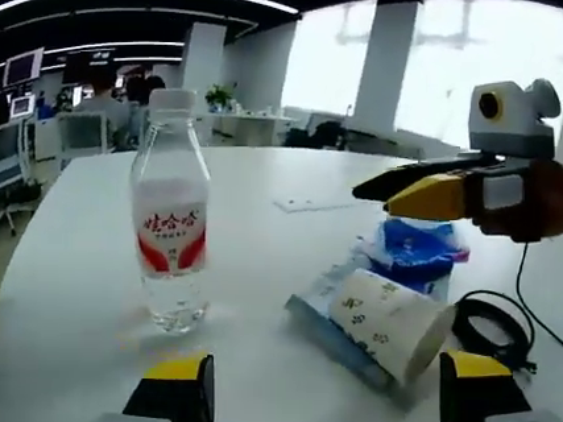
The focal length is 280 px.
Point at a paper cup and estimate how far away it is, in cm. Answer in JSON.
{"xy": [401, 326], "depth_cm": 16.2}
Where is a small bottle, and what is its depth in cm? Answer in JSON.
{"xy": [169, 177], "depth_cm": 14.3}
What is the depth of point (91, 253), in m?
0.25
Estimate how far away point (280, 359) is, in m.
0.20
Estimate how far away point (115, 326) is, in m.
0.18
